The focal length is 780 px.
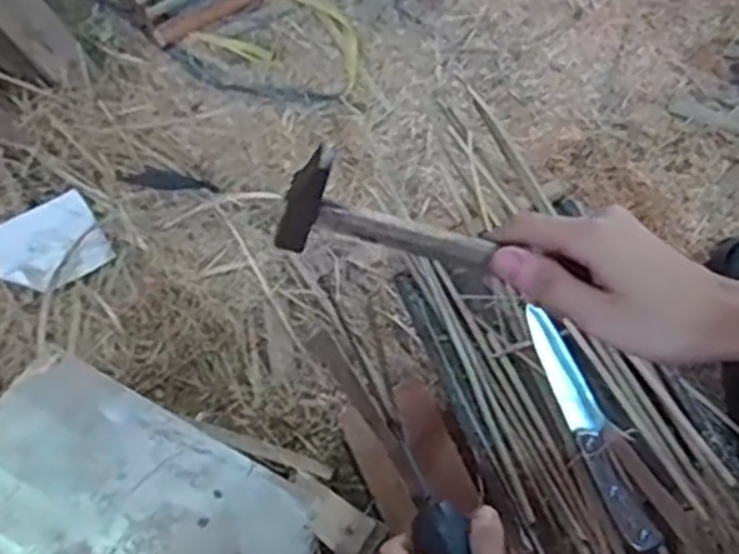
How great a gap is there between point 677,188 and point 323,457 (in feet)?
1.75

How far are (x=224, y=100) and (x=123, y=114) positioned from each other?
133mm

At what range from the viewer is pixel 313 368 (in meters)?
0.93

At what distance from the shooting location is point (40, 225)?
103.9cm

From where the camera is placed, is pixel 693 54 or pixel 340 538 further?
pixel 693 54

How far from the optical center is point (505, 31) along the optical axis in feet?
3.58

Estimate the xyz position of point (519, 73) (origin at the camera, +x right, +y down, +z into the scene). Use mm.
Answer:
(204, -276, 1049)

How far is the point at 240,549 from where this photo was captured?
2.351 ft

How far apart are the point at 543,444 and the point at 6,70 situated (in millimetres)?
874

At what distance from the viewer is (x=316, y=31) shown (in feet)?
3.68

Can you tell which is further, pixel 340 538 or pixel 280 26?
pixel 280 26

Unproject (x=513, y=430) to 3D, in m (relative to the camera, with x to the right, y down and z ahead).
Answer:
(0.112, 0.120, 0.600)

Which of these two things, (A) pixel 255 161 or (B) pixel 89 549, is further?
(A) pixel 255 161

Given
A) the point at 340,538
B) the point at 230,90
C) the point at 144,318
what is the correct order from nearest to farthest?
the point at 340,538 → the point at 144,318 → the point at 230,90

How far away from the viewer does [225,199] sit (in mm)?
1010

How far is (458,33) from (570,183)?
0.961ft

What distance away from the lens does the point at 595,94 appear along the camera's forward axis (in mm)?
1011

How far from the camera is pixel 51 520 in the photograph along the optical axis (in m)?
0.70

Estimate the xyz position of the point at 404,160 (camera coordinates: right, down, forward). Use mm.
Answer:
(47, -151, 1024)

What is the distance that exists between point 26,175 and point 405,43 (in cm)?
52.9

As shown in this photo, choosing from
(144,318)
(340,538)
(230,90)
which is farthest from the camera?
(230,90)

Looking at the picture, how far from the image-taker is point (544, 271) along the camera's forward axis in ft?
1.32

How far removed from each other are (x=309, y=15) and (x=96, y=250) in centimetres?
43.3
